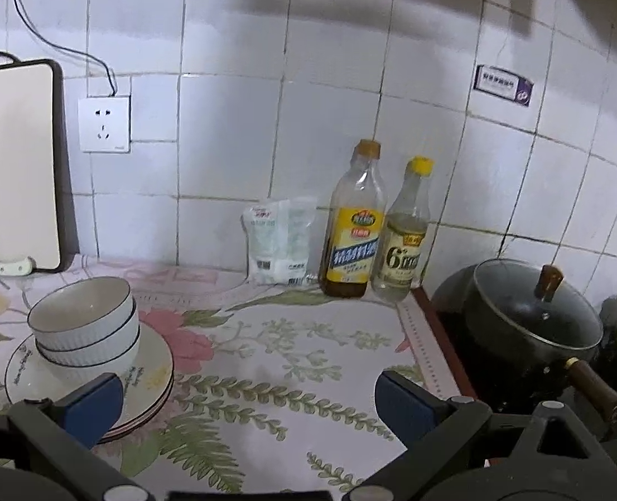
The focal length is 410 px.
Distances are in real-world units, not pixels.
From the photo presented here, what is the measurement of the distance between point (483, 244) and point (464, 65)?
0.338 meters

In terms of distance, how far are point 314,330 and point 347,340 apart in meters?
0.053

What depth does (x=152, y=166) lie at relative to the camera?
63.5 centimetres

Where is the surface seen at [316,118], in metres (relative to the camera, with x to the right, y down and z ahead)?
(0.016, -0.205, 0.626)

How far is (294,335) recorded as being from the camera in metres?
0.604

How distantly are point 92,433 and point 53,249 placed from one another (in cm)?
64.4

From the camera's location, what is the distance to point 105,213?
0.662 meters

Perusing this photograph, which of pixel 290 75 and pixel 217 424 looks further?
pixel 290 75

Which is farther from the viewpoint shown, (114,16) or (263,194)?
(263,194)

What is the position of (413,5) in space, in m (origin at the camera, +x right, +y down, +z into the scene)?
(0.173, -0.378, 0.550)

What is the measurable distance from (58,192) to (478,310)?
0.695 m

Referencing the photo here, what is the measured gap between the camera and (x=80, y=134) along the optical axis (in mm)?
584

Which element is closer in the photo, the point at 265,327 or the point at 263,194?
the point at 265,327

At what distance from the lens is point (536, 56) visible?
0.593 meters

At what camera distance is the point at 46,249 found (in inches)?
24.21

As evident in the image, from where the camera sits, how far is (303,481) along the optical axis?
1.280 feet

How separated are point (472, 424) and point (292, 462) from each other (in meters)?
0.385

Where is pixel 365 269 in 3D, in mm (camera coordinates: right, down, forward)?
(95, 30, 692)

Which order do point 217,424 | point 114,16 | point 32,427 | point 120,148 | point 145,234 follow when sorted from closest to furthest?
point 32,427 → point 217,424 → point 114,16 → point 120,148 → point 145,234

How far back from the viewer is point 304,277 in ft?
2.318

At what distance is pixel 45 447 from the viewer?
0.060 meters

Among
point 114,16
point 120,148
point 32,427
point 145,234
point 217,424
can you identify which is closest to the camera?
point 32,427

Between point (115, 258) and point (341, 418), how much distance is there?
494 mm
